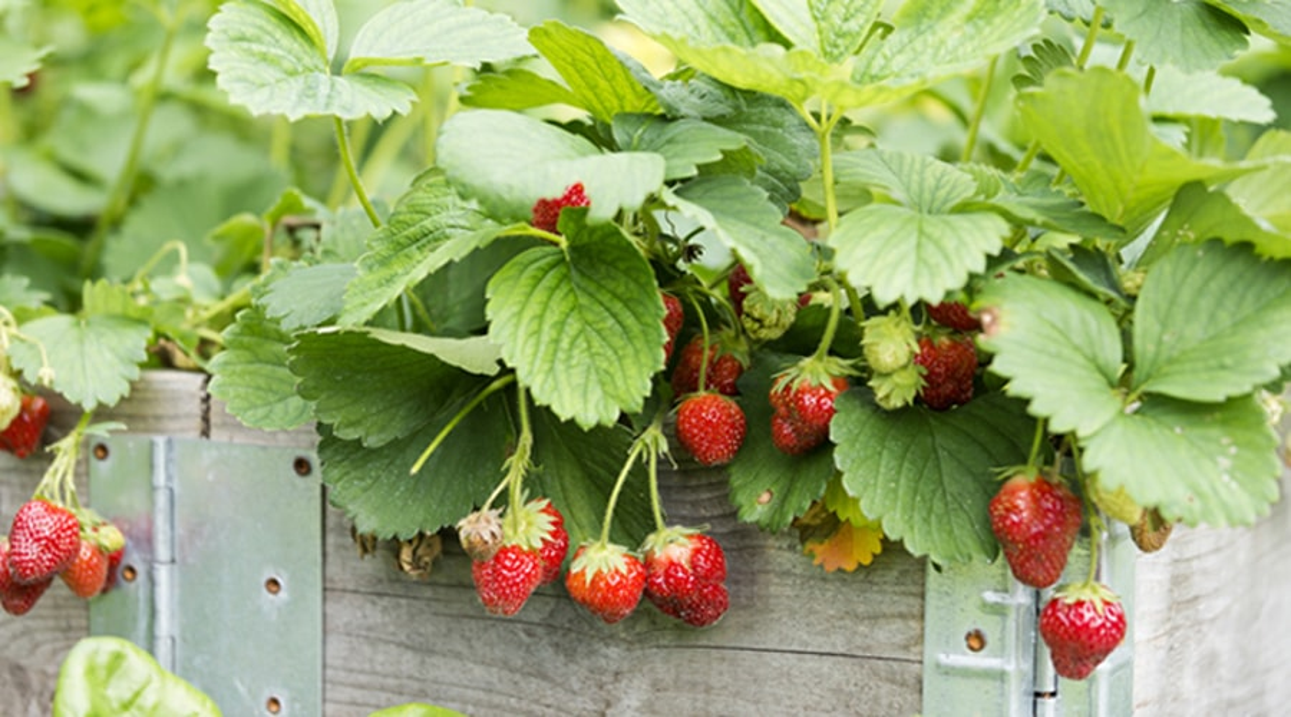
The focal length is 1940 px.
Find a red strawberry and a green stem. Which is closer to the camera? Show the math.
Red strawberry: at (1036, 526), depth ≈ 67.3 cm
Green stem: at (353, 171), depth ≈ 77.7 cm
Comparison: 67.3 < 77.7
Answer: red strawberry
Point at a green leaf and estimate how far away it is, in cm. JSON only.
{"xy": [1110, 145], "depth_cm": 66.8}
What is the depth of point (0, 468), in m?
0.952
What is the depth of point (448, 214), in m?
0.753
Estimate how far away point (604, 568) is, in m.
0.722
